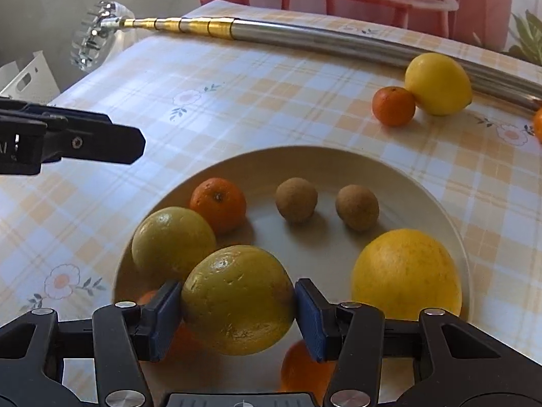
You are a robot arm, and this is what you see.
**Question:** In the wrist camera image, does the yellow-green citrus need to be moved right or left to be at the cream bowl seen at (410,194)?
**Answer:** right

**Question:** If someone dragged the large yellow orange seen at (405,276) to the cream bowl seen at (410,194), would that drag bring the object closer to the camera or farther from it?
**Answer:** farther

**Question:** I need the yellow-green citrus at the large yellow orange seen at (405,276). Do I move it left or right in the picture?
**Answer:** right

